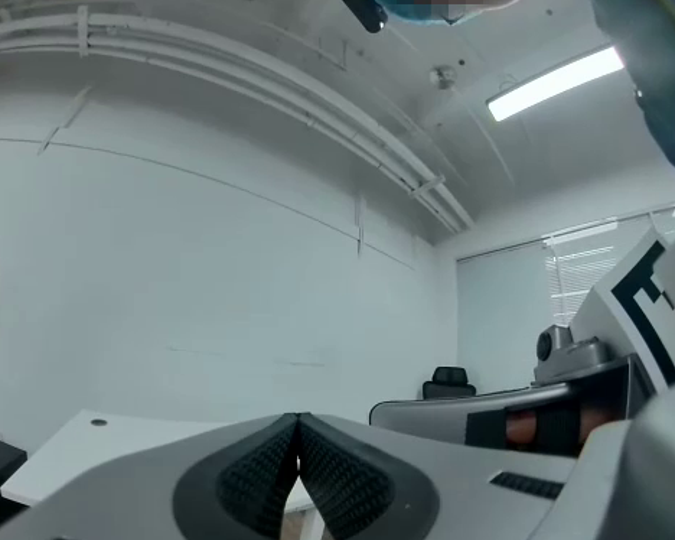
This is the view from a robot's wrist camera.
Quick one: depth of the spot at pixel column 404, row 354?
198 centimeters
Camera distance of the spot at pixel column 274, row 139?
165 centimeters
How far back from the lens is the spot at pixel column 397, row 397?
180 centimeters
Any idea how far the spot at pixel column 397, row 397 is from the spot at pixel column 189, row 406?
172 centimeters
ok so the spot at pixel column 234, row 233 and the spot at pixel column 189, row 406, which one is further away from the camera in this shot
the spot at pixel column 234, row 233
